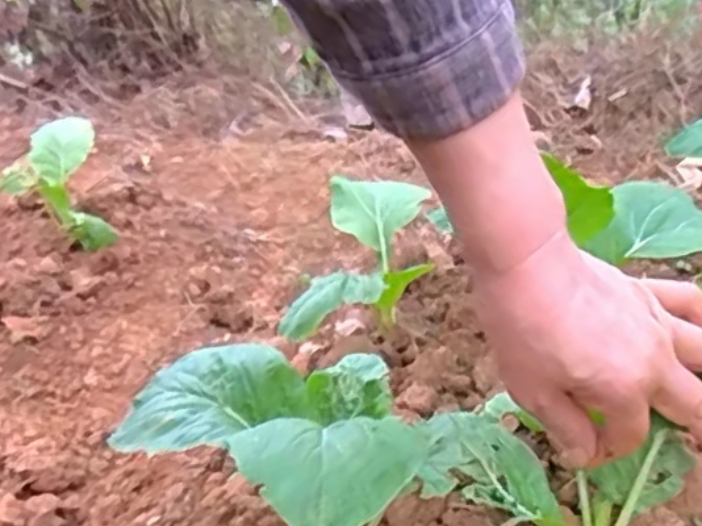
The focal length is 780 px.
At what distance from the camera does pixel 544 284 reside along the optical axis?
0.345 metres

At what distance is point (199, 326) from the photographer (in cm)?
105.1

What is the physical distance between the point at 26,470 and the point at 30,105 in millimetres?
1263

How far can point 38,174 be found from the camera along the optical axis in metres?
1.108

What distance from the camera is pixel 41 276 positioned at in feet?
3.394

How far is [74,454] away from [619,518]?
0.610 meters

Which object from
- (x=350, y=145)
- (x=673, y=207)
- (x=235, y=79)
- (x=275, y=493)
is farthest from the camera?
(x=235, y=79)

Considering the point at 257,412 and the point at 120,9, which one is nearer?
the point at 257,412

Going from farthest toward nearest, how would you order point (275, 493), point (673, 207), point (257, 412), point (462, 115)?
point (673, 207) → point (257, 412) → point (275, 493) → point (462, 115)

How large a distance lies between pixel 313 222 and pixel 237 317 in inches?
12.29

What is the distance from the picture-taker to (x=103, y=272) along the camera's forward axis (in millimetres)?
1075

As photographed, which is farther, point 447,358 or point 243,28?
point 243,28

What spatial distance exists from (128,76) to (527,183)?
1.661 m

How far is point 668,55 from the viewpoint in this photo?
133.7 centimetres

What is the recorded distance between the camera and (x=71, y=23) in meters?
1.869

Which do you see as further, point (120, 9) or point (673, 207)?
point (120, 9)

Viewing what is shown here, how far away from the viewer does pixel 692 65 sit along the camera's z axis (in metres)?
1.318

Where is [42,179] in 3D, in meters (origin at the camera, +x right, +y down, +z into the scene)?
(-0.410, -0.108, 1.125)

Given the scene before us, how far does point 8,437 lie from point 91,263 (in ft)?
0.987

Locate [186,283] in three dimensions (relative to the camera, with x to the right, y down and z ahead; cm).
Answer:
(-22.2, 3.0, 110.6)

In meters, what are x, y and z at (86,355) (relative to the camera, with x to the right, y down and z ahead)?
(-0.315, 0.113, 0.976)

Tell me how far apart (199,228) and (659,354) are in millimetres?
962

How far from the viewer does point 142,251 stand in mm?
1134
